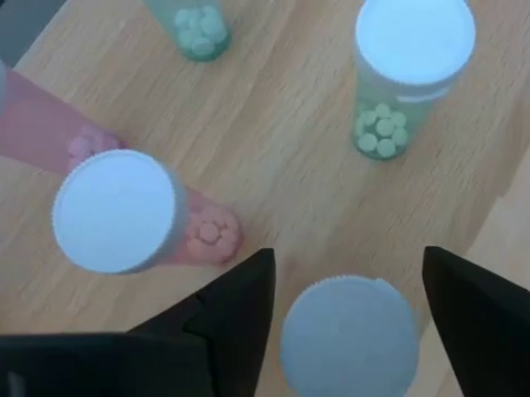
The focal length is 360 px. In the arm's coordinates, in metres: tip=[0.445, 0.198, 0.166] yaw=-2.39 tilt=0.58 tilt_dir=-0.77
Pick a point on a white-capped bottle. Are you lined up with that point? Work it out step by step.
White-capped bottle: pixel (348, 336)
Going straight down, the gripper lands at: (346, 267)
Gap right in the image ≈ -0.002 m
Gap up in the image ≈ -0.017 m
Image right, in the arm's axes = (cos(yaw), sin(yaw)) = (cos(-2.39), sin(-2.39)) = (-0.731, -0.683)
Image up, in the arm's axes = (-sin(yaw), cos(yaw)) = (0.683, -0.731)
Move = gap right × image right + gap up × image up = -0.002 × (-0.731, -0.683) + (-0.017) × (0.683, -0.731) = (-0.010, 0.014) m
Goal = tip + move = (0.445, 0.198) + (-0.010, 0.014) = (0.435, 0.212) m
Distance to move = √((-0.010)² + 0.014²) = 0.017 m
Lined up (within 0.02 m)? 0.017 < 0.02, so yes
